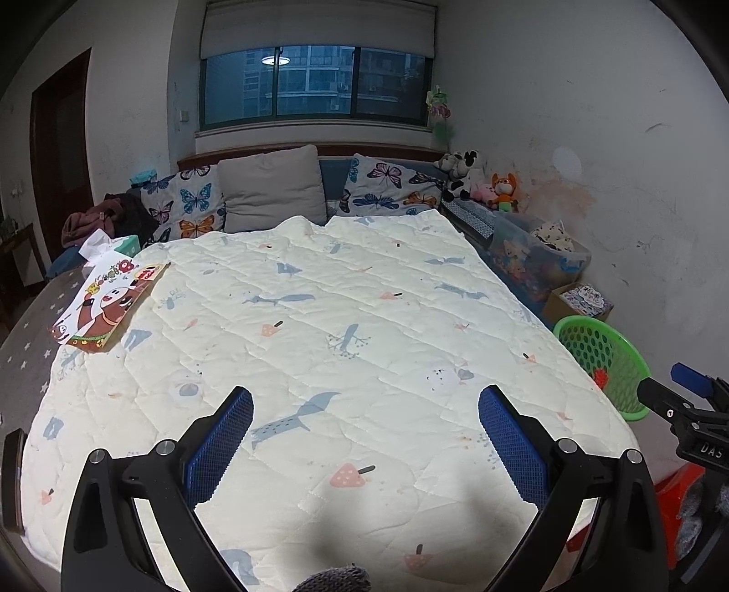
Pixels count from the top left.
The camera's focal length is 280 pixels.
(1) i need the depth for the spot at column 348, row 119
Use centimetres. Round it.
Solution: 203cm.
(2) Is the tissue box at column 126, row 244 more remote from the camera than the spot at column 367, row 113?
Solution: No.
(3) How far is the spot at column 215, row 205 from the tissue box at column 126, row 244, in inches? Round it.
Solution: 42in.
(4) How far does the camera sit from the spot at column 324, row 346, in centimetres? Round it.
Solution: 33cm.
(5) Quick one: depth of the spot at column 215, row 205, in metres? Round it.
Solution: 1.39m.
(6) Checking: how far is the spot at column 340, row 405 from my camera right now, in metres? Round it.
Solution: 0.26m.
